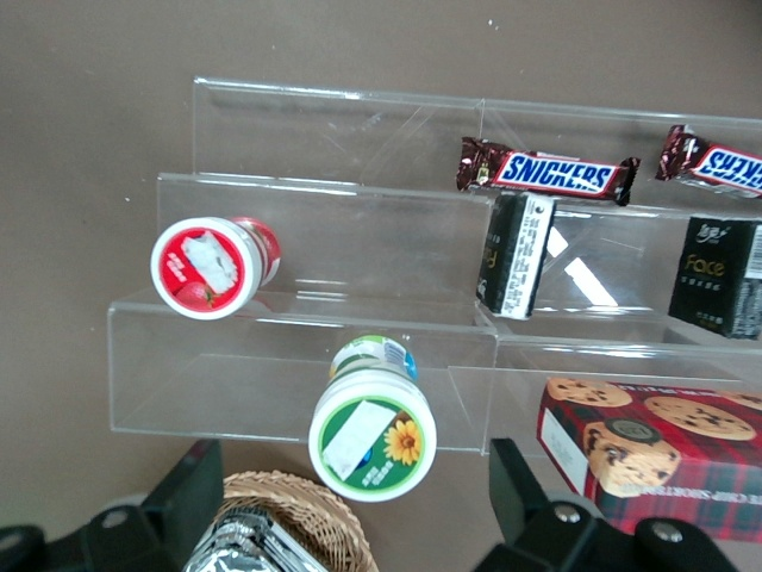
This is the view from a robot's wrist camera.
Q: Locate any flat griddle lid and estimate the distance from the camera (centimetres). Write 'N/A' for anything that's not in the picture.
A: N/A
Q: What distance is the round lid at 370,431 from the camera at in centimetres? Round it. Leave out the unit. Write 'N/A' for anything that's not in the picture.
A: 19
